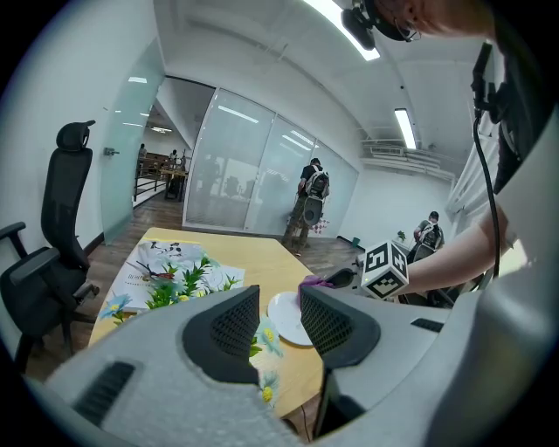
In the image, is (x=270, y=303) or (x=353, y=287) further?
(x=270, y=303)

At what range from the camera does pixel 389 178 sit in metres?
3.139

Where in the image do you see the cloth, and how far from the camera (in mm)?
(314, 281), 311 mm

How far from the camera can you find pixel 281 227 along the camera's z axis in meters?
2.928

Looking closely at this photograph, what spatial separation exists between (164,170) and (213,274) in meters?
3.798

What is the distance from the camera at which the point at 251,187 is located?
228.5 cm

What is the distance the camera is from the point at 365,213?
362.7 centimetres

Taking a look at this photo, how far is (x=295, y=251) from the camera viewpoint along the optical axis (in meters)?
2.447

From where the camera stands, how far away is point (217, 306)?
70 mm

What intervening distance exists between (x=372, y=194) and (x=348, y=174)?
1.011m

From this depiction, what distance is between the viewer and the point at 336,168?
10.336ft

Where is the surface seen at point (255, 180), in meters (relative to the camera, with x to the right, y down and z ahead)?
(-0.426, -0.735, 2.273)

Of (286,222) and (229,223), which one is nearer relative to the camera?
(229,223)

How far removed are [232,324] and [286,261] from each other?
48.1cm

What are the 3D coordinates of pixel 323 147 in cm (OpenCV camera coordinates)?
(101.2, -171.2, 272.4)

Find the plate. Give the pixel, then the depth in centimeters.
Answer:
[283,312], 27.7 centimeters

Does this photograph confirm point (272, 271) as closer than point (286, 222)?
Yes

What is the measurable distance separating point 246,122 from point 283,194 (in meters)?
1.474

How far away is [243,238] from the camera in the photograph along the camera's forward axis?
24.50 inches
